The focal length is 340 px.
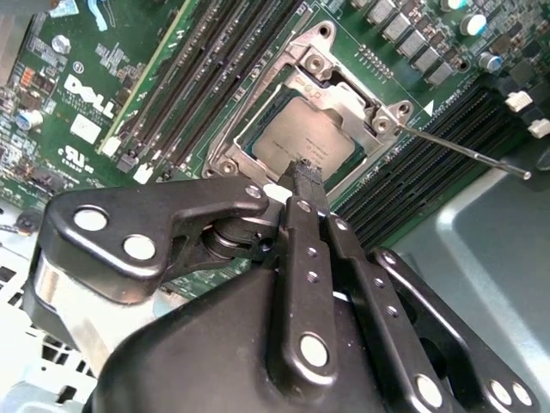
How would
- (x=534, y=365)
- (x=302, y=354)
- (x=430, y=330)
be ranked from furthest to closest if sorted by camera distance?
(x=534, y=365) > (x=430, y=330) > (x=302, y=354)

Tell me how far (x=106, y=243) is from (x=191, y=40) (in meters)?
0.120

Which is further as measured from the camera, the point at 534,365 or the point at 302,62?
the point at 302,62

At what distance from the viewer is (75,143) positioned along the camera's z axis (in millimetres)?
185

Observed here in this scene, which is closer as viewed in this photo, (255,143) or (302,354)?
(302,354)

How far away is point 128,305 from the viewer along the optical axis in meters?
0.070

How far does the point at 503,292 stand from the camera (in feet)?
0.497

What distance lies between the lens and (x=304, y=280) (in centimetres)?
8.2

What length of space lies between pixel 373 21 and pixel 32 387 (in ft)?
0.773

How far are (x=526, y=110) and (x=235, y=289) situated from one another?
6.27 inches

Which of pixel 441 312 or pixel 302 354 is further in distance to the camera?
pixel 441 312

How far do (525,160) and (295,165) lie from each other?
12.6 centimetres

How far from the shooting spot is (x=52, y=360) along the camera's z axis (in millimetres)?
187

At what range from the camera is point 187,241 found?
0.322 ft

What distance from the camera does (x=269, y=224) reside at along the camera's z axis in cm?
11.3

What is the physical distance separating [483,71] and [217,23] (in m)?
0.129

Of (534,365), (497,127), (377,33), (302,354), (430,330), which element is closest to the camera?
(302,354)

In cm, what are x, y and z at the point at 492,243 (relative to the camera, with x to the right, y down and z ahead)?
(11.1, 1.9, 17.1)

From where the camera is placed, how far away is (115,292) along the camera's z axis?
0.068 m

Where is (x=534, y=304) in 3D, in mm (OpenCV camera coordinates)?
(108, 41, 139)

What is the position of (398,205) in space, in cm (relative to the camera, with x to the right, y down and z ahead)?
(7.3, 0.0, 20.0)

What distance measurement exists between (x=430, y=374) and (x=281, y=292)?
35mm

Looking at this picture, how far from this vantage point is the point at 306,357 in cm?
6.2
